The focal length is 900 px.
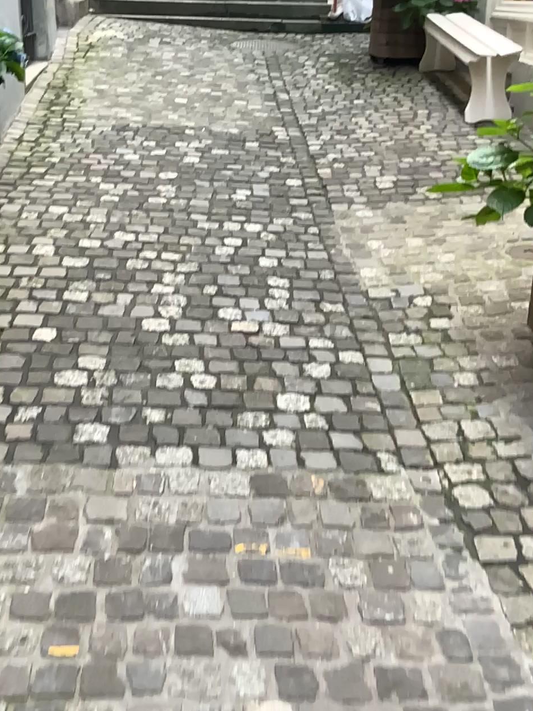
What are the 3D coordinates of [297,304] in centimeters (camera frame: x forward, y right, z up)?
(344, 12, 19)

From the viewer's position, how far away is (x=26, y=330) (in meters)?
3.08

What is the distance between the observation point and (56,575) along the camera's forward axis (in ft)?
6.55

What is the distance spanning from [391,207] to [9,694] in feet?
10.7

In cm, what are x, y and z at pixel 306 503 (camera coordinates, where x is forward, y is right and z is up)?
(234, 10, -38)

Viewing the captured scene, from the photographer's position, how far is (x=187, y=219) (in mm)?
4173

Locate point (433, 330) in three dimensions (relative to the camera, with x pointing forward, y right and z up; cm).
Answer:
(327, 60, 9)

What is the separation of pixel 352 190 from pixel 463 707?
3.27 m

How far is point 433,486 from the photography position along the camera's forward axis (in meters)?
2.45

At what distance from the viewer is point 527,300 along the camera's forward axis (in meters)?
3.14

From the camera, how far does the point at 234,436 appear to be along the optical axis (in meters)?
2.60

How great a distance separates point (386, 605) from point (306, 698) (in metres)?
0.34

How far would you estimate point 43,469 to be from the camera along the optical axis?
2369 millimetres

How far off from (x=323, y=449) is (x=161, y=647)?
2.94 ft

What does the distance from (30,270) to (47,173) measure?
1.31 meters

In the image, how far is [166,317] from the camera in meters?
3.27

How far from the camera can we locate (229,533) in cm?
219
